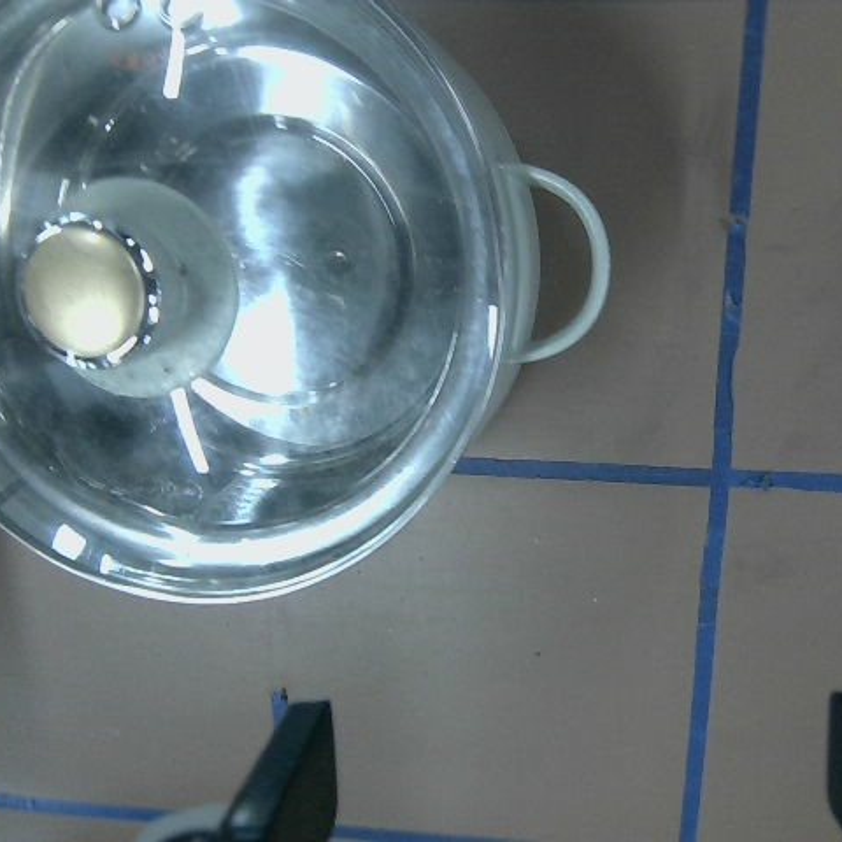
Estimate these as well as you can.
The depth at the pot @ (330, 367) is three hundred eighty-six millimetres.
The side offset from the fingertips to the pot works out to one hundred one millimetres left.
In the wrist view, the vertical jog that puts the tool tip in line with the pot is sixty-three millimetres up.
